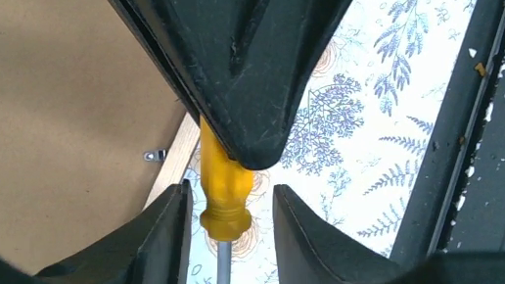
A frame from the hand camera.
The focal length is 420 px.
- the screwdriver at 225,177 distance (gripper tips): 0.8 inches.
